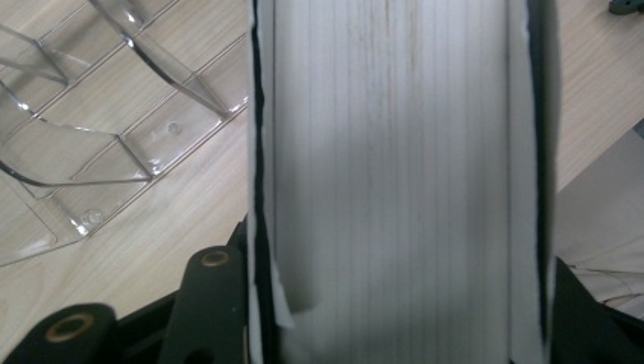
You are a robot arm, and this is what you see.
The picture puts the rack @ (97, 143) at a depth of 26 cm.
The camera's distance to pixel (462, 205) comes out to 6 cm.
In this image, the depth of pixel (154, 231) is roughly 27 cm.
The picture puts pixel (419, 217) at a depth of 6 cm.
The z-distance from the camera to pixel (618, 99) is 29 cm.
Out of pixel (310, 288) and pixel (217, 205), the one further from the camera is pixel (217, 205).
